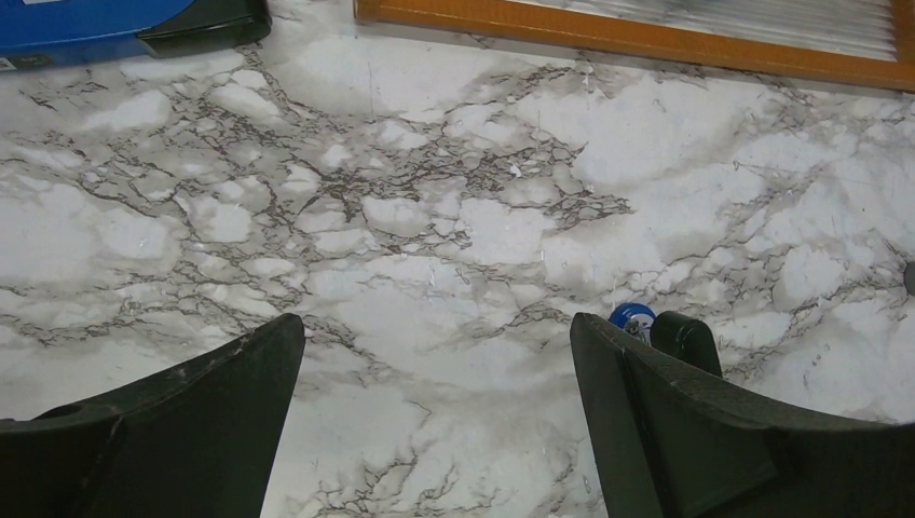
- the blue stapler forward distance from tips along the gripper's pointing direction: 5.4 inches
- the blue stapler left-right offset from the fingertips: 6.9 inches left
